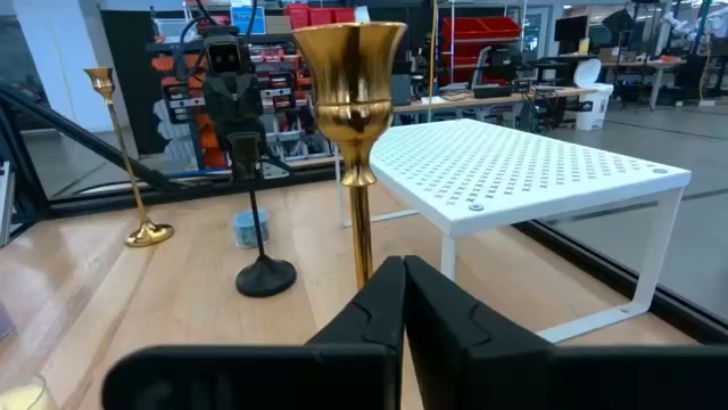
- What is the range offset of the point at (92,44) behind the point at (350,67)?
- The additional distance from the camera to the point at (92,44), beyond the point at (350,67), is 3.660 meters.
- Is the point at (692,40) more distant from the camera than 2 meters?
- Yep.
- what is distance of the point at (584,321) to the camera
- The picture puts the point at (584,321) at a depth of 0.333 meters.
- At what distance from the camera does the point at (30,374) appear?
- From the lens, the point at (30,374) is about 0.310 meters away.
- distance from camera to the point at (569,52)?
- The point at (569,52) has a depth from the camera of 4.740 meters.
